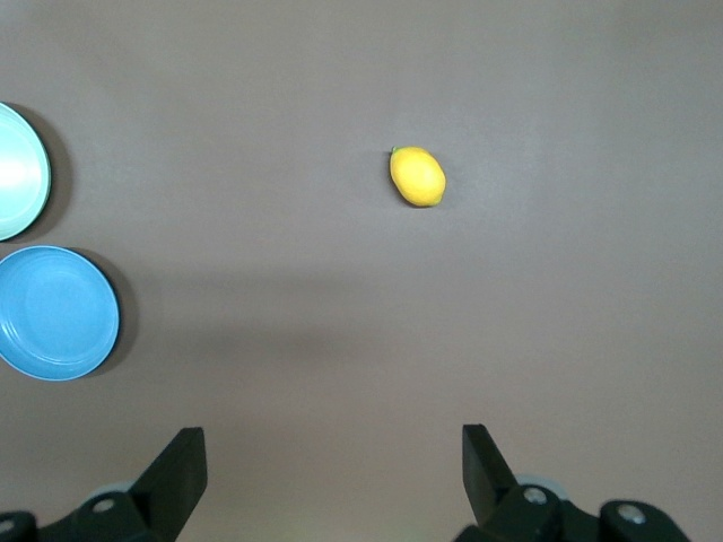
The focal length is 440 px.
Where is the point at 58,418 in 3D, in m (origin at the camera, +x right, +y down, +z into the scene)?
(-0.478, 0.228, 0.676)

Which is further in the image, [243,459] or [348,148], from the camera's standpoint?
[243,459]

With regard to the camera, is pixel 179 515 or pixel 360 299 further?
pixel 360 299

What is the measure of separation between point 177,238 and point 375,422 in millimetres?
399

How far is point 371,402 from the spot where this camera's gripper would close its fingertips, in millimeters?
508

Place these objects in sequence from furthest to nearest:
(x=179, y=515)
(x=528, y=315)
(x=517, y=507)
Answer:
(x=528, y=315), (x=179, y=515), (x=517, y=507)

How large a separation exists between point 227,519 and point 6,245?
1.761ft

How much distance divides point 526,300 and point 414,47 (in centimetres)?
38.2

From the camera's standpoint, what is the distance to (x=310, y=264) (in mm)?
629

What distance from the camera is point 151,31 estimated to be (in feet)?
1.94

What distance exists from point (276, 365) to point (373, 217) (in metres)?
0.26

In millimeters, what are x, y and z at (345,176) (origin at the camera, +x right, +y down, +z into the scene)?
(-27, -134, 610)

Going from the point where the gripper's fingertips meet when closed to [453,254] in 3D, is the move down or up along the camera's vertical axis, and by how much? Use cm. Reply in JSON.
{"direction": "up", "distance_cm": 8.5}

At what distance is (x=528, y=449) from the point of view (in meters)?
0.66

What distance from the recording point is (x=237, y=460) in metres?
0.67

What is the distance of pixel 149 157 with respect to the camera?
2.022 ft

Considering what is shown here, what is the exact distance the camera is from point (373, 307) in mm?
634

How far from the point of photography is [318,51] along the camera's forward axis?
588 mm

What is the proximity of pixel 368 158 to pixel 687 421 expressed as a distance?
1.985ft

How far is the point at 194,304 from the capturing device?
2.109ft

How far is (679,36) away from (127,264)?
82.1 cm

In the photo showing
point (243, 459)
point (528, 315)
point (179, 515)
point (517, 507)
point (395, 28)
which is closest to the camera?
point (517, 507)

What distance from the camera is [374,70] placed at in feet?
1.93

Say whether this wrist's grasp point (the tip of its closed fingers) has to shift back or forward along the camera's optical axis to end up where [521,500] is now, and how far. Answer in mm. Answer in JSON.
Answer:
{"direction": "back", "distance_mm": 61}

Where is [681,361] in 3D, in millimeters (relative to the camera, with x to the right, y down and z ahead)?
(460, 129, 628)

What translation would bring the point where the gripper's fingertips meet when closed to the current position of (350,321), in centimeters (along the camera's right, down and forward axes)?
(-0.9, 1.1, 47.4)

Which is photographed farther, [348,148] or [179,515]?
[348,148]
